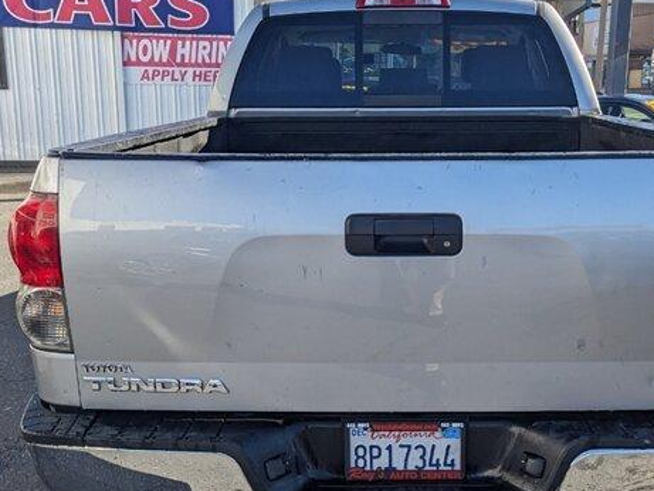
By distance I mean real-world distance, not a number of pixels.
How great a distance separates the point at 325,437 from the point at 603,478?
808 mm

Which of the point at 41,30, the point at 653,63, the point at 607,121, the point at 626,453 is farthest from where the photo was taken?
the point at 653,63

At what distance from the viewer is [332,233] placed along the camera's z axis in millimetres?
2308

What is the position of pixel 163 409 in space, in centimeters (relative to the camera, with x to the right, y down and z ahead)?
(-47, 48, 250)

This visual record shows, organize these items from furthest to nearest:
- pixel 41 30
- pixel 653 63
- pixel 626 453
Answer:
pixel 653 63, pixel 41 30, pixel 626 453

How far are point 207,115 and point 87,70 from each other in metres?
12.6

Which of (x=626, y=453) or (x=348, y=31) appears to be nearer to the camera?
(x=626, y=453)

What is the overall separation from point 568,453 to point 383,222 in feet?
2.71

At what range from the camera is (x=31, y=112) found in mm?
16209

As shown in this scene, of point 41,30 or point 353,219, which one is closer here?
point 353,219

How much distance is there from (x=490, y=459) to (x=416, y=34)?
2705 mm

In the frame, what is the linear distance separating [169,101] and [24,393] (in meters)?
11.8

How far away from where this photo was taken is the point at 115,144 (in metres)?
2.97

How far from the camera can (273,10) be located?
4603 millimetres

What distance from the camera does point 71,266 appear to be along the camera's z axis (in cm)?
242

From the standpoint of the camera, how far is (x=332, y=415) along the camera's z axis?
246 cm

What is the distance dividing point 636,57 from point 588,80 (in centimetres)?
4444

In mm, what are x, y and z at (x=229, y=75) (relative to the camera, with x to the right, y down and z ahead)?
(-487, -850, 4432)

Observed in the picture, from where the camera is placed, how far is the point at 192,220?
2351mm

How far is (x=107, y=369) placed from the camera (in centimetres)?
249

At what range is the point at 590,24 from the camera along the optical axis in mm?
37104

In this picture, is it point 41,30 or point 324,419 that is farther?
point 41,30

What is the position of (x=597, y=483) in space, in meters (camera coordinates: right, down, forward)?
(0.76, 0.67, 2.29)
